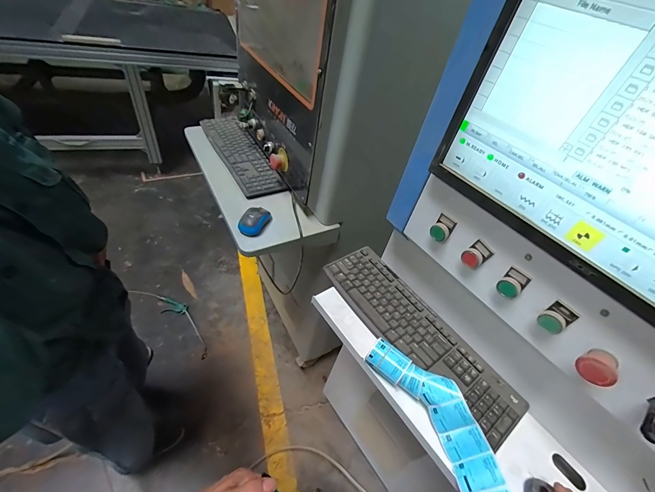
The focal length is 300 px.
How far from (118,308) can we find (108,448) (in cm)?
50.3

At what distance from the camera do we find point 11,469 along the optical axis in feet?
3.853

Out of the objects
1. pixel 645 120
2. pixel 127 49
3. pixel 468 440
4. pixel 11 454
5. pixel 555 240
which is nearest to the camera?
pixel 645 120

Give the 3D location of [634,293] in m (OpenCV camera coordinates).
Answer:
(0.326, 0.051, 0.323)

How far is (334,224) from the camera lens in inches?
31.43

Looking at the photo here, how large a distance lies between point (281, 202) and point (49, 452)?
4.665 feet

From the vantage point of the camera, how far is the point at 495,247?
49.3cm

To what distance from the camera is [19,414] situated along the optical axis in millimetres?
268

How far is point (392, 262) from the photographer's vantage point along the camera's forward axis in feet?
2.302

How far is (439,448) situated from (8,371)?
55.0cm

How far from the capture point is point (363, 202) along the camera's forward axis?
78.6cm

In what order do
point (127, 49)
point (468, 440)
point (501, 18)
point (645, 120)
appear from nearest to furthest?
point (645, 120) < point (501, 18) < point (468, 440) < point (127, 49)

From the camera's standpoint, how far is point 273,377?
1524 mm

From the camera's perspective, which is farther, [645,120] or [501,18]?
[501,18]

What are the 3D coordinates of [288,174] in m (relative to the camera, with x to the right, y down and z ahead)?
(-0.104, -0.192, 0.820)

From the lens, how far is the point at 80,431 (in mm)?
663

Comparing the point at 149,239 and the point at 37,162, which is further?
the point at 149,239

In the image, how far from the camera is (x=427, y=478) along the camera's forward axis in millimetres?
1188

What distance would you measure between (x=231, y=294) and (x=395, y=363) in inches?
58.07

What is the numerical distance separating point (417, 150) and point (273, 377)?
1.376m

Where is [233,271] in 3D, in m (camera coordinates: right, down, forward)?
(-0.608, 0.164, 1.974)

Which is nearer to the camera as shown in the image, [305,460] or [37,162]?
[37,162]

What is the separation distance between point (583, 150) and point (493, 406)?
16.84 inches
